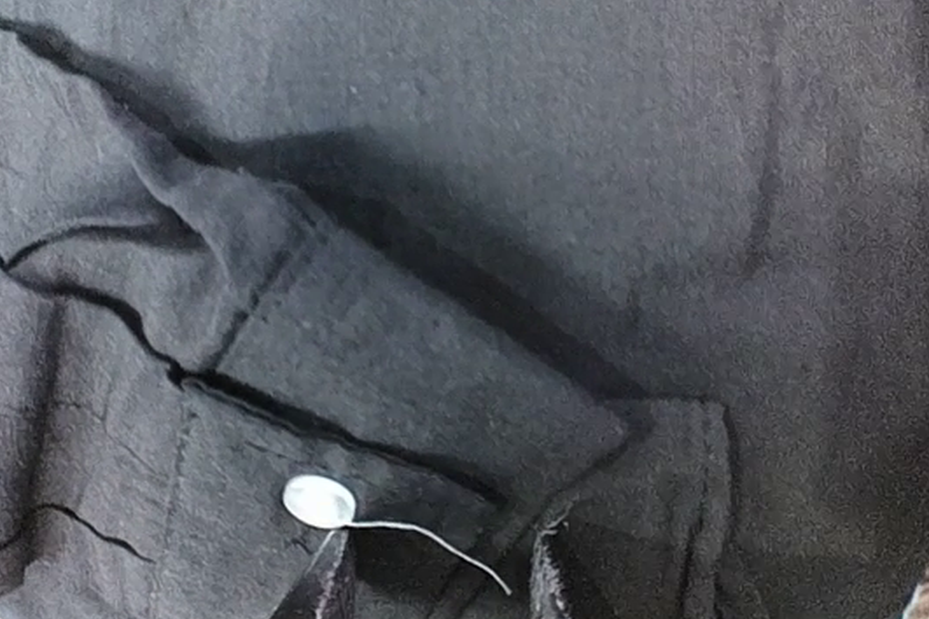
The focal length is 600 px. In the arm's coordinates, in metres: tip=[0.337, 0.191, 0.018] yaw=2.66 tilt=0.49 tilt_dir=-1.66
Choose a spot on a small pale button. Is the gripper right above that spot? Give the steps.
Small pale button: at (314, 499)
Going straight down, the gripper lands at: (443, 555)
Error right in the image ≈ -0.019 m
Error up in the image ≈ 0.011 m
Image right, in the arm's axes = (cos(yaw), sin(yaw)) = (cos(2.66), sin(2.66)) = (-0.886, 0.463)
Image up, in the arm's axes = (-sin(yaw), cos(yaw)) = (-0.463, -0.886)
Move = error right × image right + error up × image up = -0.019 × (-0.886, 0.463) + 0.011 × (-0.463, -0.886) = (0.012, -0.019) m
New position = tip + move = (0.337, 0.191) + (0.012, -0.019) = (0.349, 0.172) m
Length of the move = √(0.012² + (-0.019)²) = 0.022 m
Lined up (within 0.02 m)? 0.022 ≥ 0.02, so no
